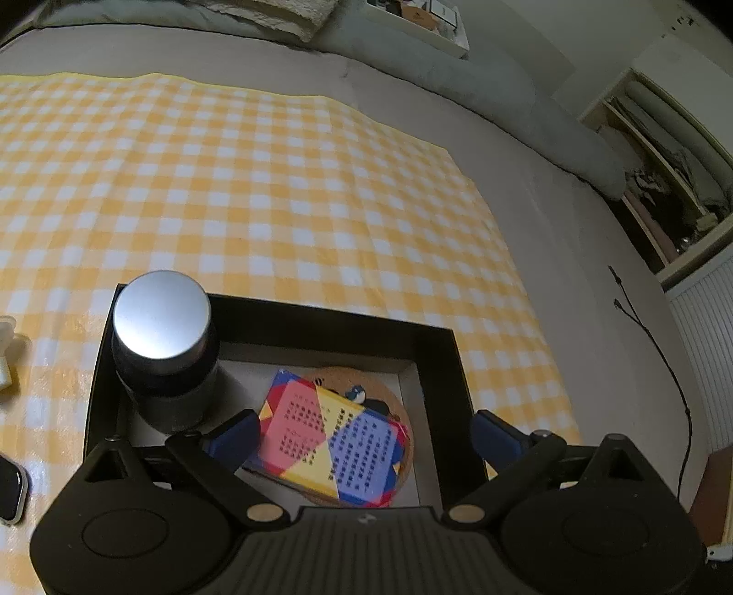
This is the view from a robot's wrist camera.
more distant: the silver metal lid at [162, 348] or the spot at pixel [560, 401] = the spot at pixel [560, 401]
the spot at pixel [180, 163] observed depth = 27.3 centimetres
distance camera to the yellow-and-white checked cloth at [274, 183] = 31.4 centimetres
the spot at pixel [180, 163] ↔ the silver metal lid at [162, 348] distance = 26.0 centimetres
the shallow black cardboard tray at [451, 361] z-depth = 21.5 centimetres
